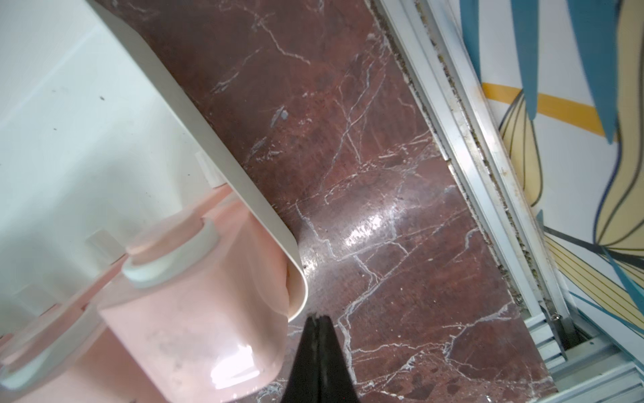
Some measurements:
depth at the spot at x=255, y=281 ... 0.098 m
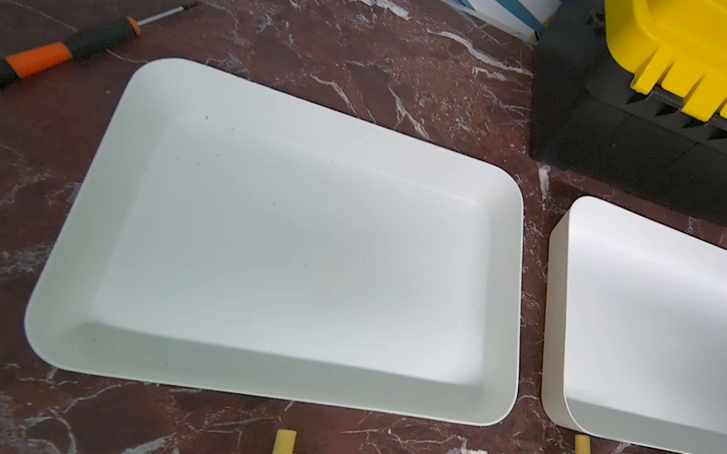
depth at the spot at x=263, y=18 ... 0.394 m
